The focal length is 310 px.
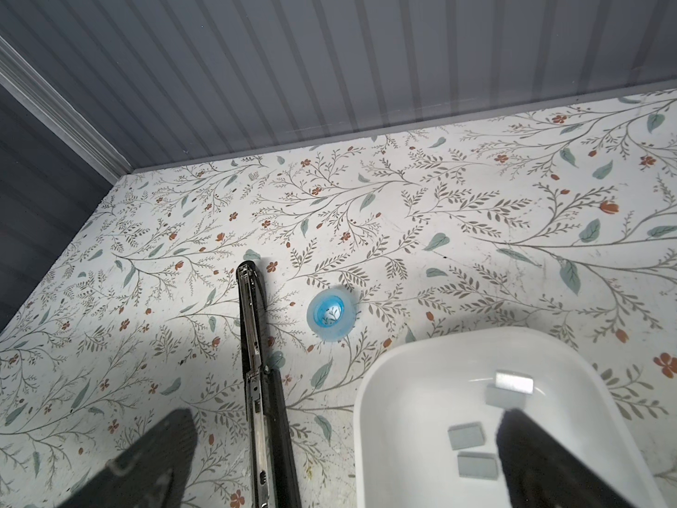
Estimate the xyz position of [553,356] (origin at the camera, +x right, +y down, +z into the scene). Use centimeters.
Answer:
(15.3, 6.8, 21.8)

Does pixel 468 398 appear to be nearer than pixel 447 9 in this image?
Yes

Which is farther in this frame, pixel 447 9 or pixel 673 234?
pixel 447 9

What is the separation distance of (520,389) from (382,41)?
0.437 metres

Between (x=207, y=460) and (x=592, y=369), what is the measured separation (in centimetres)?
33.8

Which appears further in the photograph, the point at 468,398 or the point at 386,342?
the point at 386,342

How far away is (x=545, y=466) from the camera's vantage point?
7.2cm

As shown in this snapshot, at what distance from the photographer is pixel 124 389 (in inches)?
15.77

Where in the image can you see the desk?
(496, 219)

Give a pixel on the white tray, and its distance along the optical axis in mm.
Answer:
(373, 411), 241 mm

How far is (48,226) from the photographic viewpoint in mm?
665

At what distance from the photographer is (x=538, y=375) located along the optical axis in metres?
0.245

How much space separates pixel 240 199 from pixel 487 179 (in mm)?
387

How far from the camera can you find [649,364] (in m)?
0.238

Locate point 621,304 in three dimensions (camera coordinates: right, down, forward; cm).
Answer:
(24.7, 4.1, 26.6)

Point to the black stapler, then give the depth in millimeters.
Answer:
(256, 353), 335 millimeters

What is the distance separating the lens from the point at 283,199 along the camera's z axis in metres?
0.499

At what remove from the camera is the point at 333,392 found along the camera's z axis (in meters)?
0.311

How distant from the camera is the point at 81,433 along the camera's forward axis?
0.385m

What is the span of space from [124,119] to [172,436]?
775 mm
